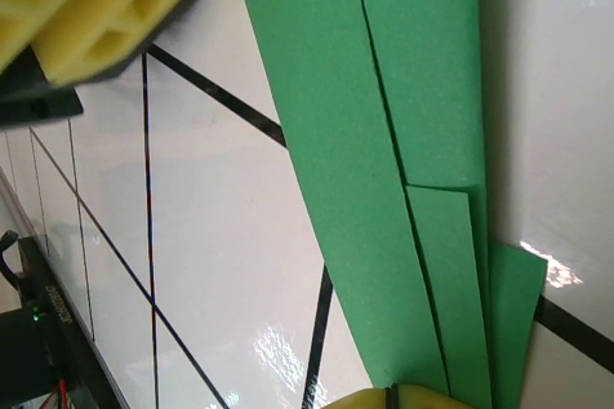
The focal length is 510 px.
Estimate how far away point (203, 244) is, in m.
0.152
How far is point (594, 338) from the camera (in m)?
0.066
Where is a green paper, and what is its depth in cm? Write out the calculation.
Location: (440, 210)
Edge pixels: (436, 189), (480, 408)
Size in pixels = sqrt((480 - 436)^2 + (408 - 189)^2) = 223 px
True size ≈ 3.5 cm
Distance = focal length * true size / size in pixels = 510 * 3.5 / 223 = 8.0 cm
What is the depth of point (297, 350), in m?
0.123
